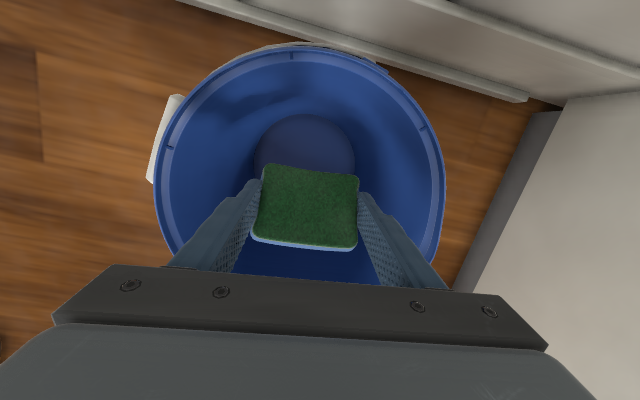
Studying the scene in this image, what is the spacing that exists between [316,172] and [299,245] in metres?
0.065

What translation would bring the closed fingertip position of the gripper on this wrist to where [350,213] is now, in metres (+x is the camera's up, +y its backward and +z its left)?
(-0.012, 0.009, -0.035)

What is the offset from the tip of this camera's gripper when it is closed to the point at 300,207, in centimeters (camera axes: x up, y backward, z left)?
(-0.8, 0.8, 0.7)

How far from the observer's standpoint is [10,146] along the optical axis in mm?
438

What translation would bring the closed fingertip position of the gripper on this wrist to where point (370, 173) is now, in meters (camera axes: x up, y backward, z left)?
(0.044, -0.198, -0.095)

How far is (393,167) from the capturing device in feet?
1.048

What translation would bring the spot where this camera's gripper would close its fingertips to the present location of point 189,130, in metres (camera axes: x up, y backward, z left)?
(0.064, -0.015, 0.113)

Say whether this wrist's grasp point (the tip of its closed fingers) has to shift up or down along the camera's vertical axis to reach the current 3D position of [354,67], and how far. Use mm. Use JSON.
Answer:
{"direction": "up", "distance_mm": 114}

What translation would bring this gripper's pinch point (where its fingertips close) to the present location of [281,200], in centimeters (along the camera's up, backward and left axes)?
(-0.2, 1.1, 2.3)

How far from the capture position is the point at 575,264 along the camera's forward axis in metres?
0.355

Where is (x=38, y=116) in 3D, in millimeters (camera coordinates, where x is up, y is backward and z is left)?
(149, -426, 503)

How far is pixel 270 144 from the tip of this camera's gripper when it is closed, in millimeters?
287

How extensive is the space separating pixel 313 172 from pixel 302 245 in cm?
6.4

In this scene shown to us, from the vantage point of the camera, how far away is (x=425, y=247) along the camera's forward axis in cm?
26.2

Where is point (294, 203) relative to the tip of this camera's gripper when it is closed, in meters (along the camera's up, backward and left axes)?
(-0.004, 0.008, 0.012)

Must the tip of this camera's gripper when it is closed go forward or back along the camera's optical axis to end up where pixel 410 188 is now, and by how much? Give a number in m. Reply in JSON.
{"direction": "forward", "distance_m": 0.078}

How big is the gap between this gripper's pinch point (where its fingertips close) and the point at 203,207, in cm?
15.6

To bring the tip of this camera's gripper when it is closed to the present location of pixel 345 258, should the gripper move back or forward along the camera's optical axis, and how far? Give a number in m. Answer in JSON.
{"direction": "forward", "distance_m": 0.142}

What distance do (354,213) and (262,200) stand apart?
0.076 meters

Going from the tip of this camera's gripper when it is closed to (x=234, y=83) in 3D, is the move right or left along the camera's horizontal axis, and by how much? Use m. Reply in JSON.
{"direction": "left", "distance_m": 0.067}
